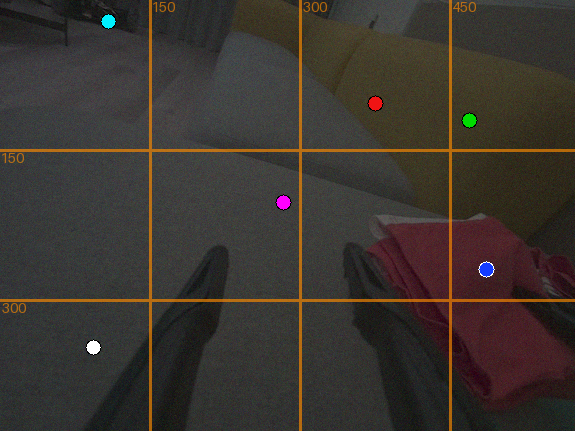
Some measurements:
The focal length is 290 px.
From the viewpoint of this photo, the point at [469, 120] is 69.0 centimetres away.
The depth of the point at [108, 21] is 252.5 centimetres.
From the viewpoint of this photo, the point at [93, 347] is 15.4 centimetres away.
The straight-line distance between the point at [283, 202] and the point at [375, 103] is 95.2 centimetres.
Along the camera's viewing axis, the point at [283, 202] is 33.9 centimetres out.
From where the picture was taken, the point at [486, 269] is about 23.8 centimetres away.
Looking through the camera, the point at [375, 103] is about 113.0 centimetres away.
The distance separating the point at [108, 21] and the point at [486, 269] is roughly 334.7 centimetres.
